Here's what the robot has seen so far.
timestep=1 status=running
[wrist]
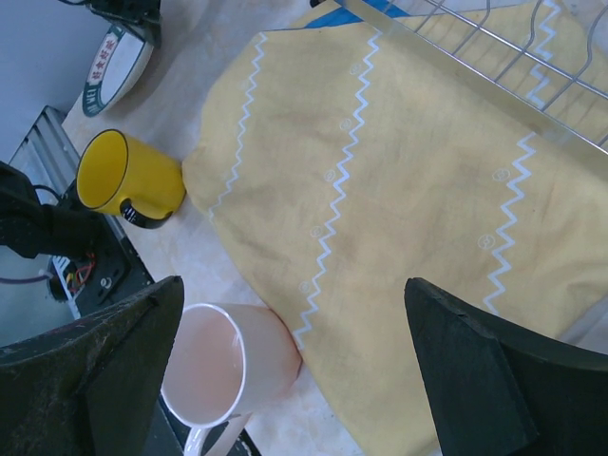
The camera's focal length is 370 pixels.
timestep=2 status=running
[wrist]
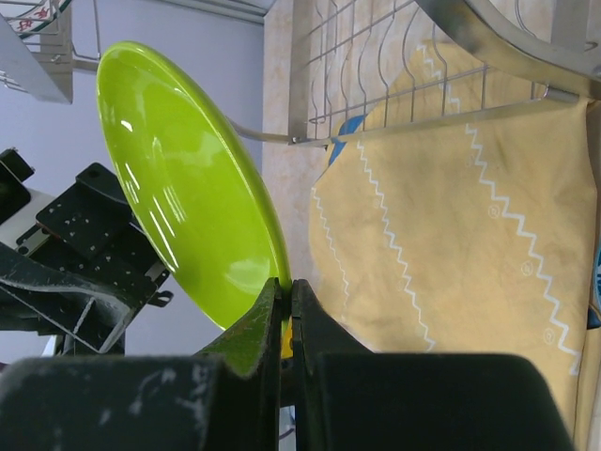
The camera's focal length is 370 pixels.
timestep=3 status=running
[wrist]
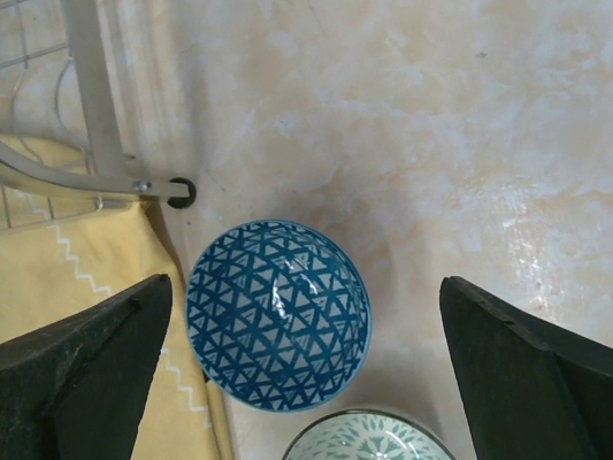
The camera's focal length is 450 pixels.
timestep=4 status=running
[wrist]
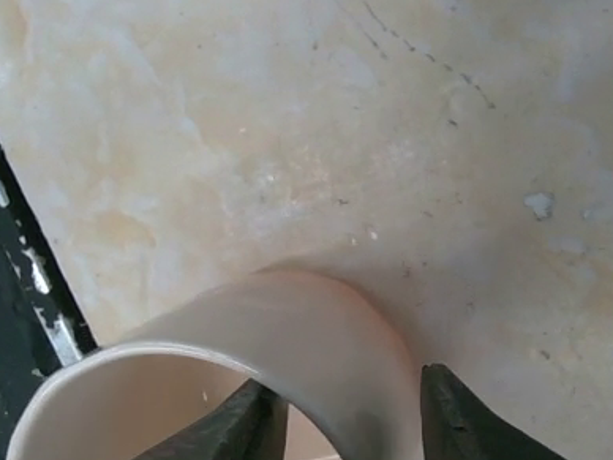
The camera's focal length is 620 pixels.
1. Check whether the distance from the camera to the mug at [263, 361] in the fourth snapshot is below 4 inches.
No
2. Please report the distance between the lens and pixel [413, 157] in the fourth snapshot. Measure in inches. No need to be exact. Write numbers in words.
Eight inches
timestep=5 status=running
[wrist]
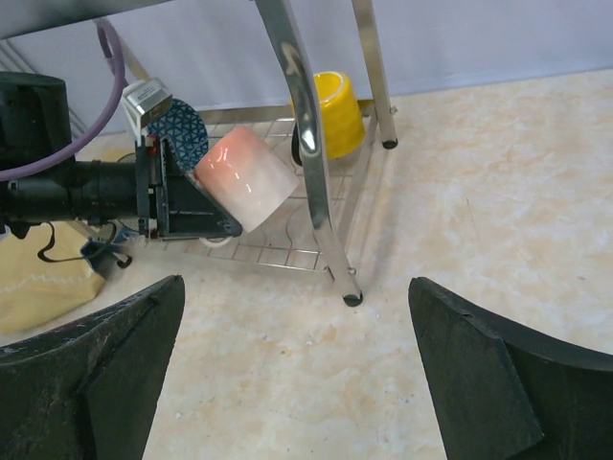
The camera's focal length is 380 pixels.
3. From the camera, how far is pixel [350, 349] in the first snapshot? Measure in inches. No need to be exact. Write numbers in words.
Twelve inches
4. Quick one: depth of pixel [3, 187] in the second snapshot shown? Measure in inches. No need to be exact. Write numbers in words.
Ten inches
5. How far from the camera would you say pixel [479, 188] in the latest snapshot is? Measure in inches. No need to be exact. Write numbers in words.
Nineteen inches
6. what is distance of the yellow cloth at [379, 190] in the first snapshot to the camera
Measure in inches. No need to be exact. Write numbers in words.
Twelve inches
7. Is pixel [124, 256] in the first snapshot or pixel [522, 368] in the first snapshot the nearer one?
Pixel [522, 368] in the first snapshot
